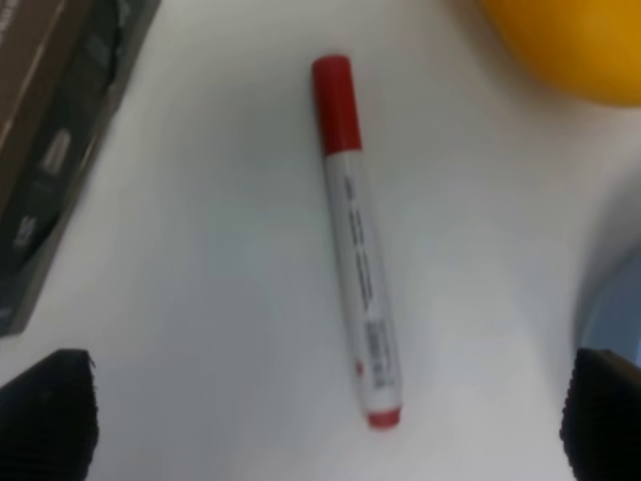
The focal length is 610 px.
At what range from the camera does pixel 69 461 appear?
10.7 cm

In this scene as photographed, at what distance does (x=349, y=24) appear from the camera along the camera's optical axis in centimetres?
26.2

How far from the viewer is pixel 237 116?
0.255 meters

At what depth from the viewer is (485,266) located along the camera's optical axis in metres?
0.258

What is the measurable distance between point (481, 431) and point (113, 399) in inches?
5.87

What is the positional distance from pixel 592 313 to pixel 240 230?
0.497ft

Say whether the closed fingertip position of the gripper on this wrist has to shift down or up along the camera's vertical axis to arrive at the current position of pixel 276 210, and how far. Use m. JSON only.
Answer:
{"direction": "up", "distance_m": 0.042}

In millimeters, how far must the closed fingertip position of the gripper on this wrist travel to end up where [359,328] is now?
118

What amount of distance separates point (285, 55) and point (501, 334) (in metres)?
0.148

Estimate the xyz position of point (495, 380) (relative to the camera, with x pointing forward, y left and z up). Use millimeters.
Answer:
(256, -72, -58)

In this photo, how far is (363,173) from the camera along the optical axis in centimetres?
24.4

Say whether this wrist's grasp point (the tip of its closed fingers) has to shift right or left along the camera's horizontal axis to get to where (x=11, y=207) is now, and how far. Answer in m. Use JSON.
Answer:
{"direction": "left", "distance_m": 0.103}

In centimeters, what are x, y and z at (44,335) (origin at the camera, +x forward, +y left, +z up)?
(24.2, 10.9, -3.7)

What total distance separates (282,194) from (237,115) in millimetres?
38

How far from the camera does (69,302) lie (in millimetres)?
244

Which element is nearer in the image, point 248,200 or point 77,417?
point 77,417

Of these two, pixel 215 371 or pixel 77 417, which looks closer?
pixel 77 417

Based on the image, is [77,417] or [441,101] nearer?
[77,417]

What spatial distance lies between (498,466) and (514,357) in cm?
4.5

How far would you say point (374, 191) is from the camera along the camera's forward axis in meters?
0.257

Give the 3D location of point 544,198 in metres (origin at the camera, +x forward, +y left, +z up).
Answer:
(0.263, -0.095, 0.018)

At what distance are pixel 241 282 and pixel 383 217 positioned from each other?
0.212ft

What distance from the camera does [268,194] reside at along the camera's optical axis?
0.831ft

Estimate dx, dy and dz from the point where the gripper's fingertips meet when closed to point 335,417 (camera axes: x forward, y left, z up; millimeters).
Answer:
(129, -3, -42)

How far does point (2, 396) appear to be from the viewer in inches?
3.77
